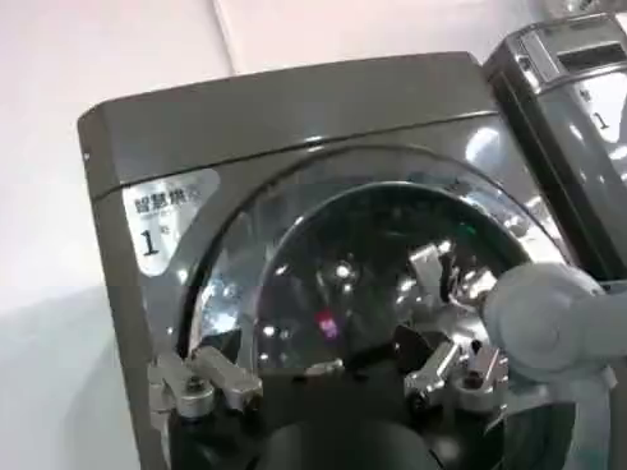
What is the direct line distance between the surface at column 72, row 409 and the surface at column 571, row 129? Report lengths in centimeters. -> 129.6 centimeters.
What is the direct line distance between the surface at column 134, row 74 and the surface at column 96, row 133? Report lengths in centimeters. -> 103.9 centimeters.
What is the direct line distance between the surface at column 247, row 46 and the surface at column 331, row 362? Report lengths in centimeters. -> 141.0 centimeters.
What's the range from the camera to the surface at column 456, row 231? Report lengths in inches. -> 24.2 inches.
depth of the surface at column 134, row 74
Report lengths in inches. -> 57.0 inches.
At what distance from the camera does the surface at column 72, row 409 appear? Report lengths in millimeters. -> 1068 millimeters.
